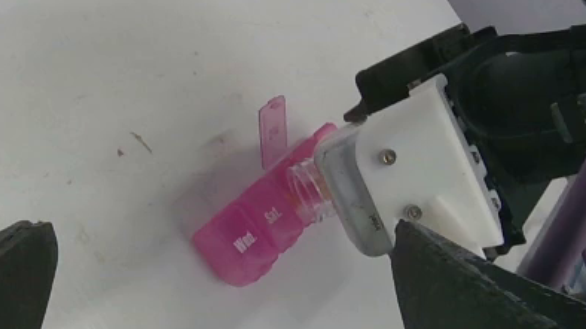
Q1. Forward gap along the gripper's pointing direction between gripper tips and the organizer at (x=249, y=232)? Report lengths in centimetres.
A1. around 8.8 cm

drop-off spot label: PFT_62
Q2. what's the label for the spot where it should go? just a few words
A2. PFT_62

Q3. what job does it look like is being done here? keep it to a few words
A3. filling a weekly pill organizer

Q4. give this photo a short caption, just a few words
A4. robot gripper over a pink pill organizer

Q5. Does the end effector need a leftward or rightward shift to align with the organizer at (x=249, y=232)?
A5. right

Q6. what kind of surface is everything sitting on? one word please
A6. table

